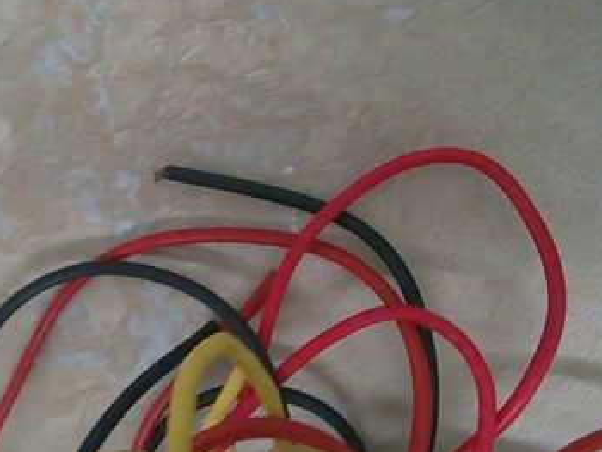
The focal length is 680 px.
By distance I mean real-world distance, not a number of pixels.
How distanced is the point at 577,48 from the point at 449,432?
0.08 meters

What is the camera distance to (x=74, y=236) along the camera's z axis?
0.15 m

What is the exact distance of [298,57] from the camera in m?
0.14

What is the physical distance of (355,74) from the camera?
0.14 metres

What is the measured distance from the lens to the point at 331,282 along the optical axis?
5.65 inches

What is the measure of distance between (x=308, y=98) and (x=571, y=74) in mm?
49

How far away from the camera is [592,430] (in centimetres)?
14.1

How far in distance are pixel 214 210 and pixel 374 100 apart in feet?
0.13

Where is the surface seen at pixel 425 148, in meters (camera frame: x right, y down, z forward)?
(0.024, -0.015, 0.138)

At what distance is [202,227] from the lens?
0.475 ft

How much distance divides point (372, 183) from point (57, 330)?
0.08 meters

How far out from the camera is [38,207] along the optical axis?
0.491ft

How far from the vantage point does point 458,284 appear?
0.462 feet

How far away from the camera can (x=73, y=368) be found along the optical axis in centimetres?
15.3

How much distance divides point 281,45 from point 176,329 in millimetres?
65

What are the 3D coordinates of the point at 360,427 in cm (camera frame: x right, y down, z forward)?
(1.2, 4.3, 14.6)

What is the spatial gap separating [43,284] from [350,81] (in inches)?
3.17

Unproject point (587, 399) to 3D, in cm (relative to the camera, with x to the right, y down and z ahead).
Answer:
(5.5, 3.4, 14.1)
